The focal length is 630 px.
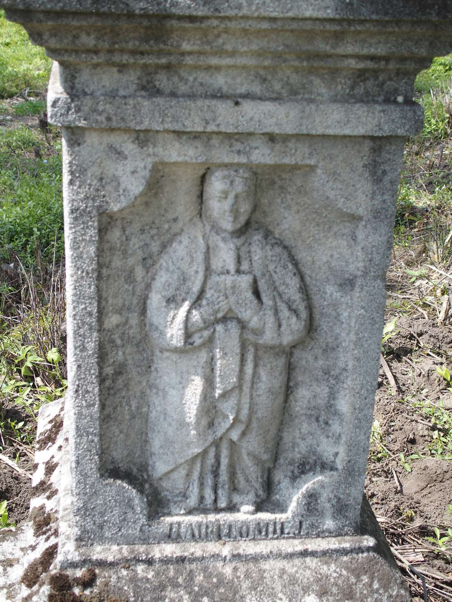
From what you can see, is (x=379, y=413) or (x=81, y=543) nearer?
(x=81, y=543)

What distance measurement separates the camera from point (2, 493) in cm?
304

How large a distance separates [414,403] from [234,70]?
2.46 m

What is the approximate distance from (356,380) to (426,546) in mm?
1202

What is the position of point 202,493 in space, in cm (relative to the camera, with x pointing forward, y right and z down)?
(220, -8, 67)

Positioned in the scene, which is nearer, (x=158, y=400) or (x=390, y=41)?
(x=390, y=41)

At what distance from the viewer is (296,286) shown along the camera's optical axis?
6.57ft

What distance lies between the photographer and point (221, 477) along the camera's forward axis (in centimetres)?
219

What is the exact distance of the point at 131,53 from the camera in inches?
64.1

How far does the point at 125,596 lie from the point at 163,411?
0.59 m

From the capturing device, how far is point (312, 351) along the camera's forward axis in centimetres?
212

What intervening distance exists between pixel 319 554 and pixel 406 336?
6.77ft

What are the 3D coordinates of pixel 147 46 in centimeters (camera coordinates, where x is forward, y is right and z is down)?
(160, -20, -64)

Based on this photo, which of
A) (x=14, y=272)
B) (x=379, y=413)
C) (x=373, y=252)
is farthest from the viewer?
(x=14, y=272)

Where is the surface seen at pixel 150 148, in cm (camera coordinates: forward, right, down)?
(175, -21, -42)

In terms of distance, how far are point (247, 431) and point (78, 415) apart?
22.0 inches

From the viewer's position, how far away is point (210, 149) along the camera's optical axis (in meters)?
1.77

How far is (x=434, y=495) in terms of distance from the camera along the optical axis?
3068 millimetres

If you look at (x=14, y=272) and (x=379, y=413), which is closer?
(x=379, y=413)

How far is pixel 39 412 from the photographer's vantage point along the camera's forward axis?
3064 millimetres

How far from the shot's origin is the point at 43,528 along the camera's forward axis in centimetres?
230

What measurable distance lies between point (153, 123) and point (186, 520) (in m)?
1.31

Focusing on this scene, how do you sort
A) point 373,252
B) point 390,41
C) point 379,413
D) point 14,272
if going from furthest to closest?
1. point 14,272
2. point 379,413
3. point 373,252
4. point 390,41
